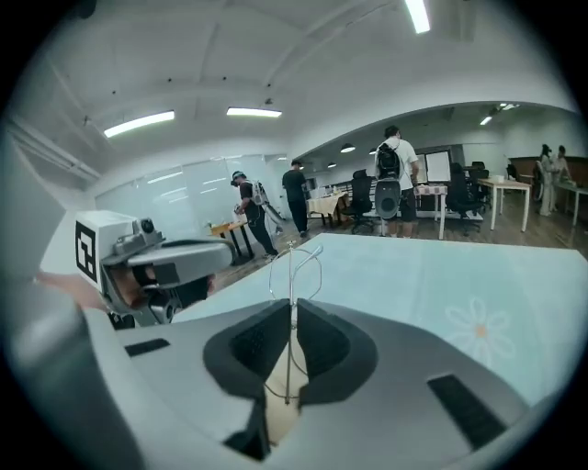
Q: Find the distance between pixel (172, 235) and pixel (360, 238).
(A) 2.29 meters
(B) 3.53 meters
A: (B)
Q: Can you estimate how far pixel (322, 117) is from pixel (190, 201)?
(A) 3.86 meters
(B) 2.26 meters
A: (A)
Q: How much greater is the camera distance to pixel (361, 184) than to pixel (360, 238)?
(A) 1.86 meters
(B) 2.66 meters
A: (A)
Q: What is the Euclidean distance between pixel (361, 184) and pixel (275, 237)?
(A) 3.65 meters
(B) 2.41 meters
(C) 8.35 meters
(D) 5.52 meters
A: (B)
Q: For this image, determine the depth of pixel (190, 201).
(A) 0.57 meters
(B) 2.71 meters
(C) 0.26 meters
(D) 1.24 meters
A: (B)
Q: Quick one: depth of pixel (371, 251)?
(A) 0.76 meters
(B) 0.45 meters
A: (B)
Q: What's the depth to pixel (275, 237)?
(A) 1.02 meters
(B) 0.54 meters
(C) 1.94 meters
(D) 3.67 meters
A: (D)
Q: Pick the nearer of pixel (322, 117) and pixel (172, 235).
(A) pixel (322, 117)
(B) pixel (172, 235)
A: (B)
